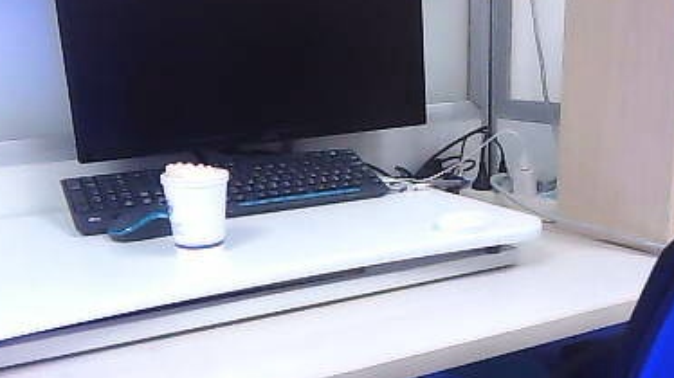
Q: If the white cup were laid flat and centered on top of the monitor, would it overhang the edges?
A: no
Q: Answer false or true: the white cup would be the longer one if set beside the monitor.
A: false
